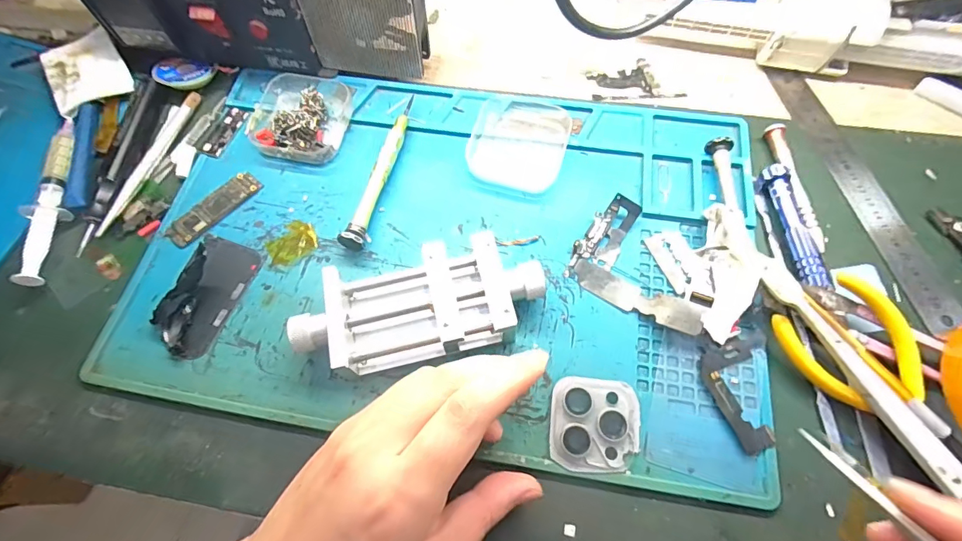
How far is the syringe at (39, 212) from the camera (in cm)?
30.9
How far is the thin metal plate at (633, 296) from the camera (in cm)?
26.5
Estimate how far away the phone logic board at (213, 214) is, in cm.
30.3
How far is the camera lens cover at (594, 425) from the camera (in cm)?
23.8
